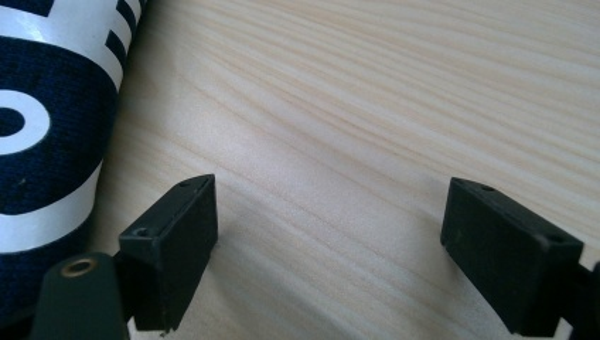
Which is farther from the spot the photo was taken from, the beanie near (48, 142) or pixel (501, 291)?
=> The beanie near (48, 142).
depth of pixel (374, 88)
=> 14.0 cm.
What depth does the camera see pixel (57, 275) at?
=> 5.5 cm.
Checking: how far is pixel (529, 41) from my camera right now?
=> 15.4 cm.
What's the depth to pixel (582, 77)?
=> 14.2 cm.
Estimate the camera's range to pixel (256, 211).
=> 11.2 cm.
